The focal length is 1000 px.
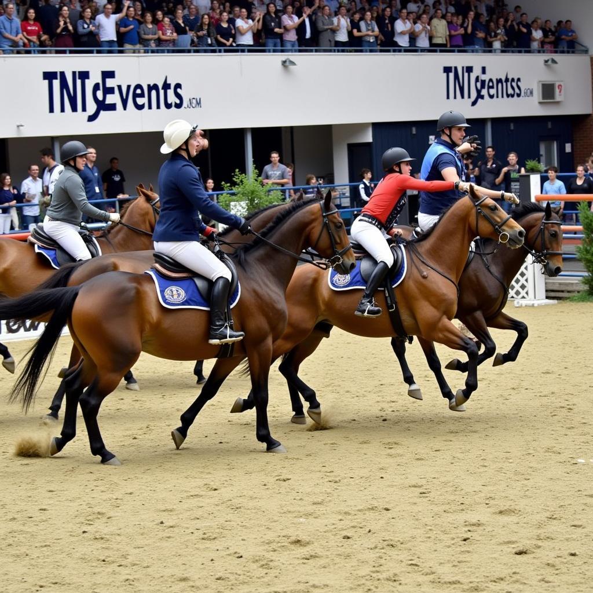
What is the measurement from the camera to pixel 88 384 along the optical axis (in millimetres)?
8117

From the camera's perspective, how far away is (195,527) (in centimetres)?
623

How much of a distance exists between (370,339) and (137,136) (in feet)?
40.9

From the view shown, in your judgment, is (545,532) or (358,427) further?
(358,427)

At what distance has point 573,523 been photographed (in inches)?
239

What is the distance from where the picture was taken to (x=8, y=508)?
22.3 ft

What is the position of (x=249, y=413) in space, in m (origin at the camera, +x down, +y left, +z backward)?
(1.20, 0.48, -10.24)

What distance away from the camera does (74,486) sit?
7.33 meters

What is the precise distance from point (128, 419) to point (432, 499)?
4.14m

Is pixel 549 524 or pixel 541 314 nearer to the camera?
pixel 549 524

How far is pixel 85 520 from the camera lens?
6.48 metres

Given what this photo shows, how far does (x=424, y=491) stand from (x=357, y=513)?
68 centimetres

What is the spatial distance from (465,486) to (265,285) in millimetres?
2399

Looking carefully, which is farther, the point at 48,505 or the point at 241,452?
the point at 241,452

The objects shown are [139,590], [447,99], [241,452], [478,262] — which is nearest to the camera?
[139,590]

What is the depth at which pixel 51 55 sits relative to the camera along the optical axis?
20.9m

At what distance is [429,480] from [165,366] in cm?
678

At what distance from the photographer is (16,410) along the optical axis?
10.6 meters

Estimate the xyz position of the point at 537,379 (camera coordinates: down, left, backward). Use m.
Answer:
(0.93, -2.71, -11.32)

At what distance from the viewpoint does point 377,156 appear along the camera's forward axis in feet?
87.5

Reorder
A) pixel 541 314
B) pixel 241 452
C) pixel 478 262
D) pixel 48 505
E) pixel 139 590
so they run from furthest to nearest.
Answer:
pixel 541 314 → pixel 478 262 → pixel 241 452 → pixel 48 505 → pixel 139 590

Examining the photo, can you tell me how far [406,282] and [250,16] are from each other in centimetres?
1740

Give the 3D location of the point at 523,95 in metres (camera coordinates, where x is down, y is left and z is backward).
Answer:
(-6.09, -6.88, -30.42)
